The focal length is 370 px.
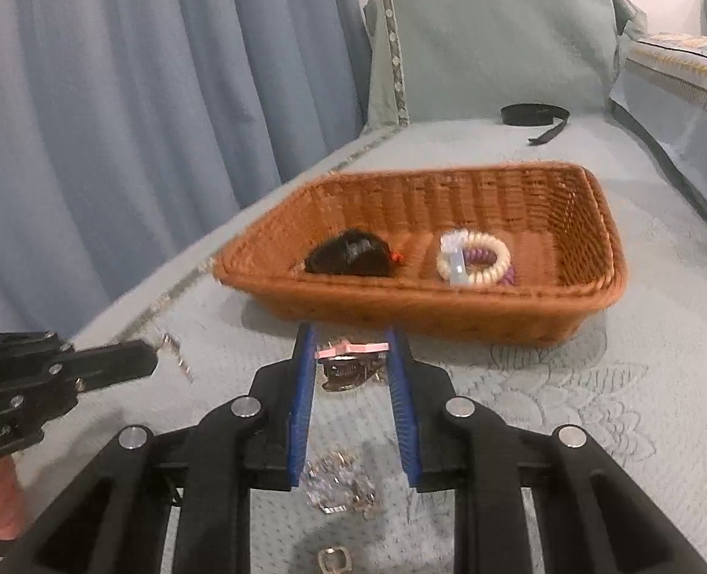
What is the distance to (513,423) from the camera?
0.18 meters

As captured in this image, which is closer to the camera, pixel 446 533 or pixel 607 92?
pixel 446 533

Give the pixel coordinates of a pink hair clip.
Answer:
(352, 350)

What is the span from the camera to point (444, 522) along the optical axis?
14.6 cm

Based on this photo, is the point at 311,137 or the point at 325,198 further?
the point at 311,137

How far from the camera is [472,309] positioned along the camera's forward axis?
182 mm

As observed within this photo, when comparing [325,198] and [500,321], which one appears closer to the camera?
[500,321]

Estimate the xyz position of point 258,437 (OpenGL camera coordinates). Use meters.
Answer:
(-0.020, -0.033, -0.076)

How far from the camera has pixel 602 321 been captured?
21.8 centimetres

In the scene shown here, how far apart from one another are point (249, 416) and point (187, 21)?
32.55 inches

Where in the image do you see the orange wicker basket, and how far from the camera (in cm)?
(415, 305), 19.7 cm

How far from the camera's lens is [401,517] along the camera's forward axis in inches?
6.06

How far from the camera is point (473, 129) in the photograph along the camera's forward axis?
0.80 metres

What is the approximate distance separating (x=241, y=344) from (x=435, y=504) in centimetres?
19.8

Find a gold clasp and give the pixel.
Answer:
(334,568)

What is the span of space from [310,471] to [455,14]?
113.7cm

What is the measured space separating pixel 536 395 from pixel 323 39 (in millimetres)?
1116

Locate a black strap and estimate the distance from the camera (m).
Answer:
(537, 117), 0.768 m

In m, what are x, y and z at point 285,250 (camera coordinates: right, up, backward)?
(-0.063, 0.033, -0.344)

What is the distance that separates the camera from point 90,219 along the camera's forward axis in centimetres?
48.2

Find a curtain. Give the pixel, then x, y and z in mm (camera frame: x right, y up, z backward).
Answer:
[82, 66], at (-427, 328, -388)

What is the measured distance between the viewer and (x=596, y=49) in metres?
0.69
